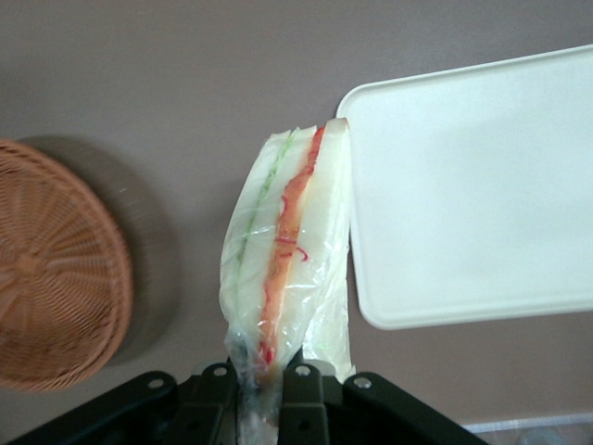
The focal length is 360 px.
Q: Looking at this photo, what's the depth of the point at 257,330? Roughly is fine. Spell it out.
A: Thirteen centimetres
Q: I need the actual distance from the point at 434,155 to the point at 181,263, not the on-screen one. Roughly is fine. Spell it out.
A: Thirty-one centimetres
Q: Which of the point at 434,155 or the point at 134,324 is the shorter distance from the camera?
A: The point at 434,155
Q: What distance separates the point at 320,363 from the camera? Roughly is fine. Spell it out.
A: Thirteen centimetres
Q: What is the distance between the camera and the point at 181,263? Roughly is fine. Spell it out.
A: Forty-three centimetres
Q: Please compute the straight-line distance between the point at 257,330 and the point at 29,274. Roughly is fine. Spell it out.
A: Forty-five centimetres
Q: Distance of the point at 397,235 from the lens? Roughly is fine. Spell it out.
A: Forty centimetres
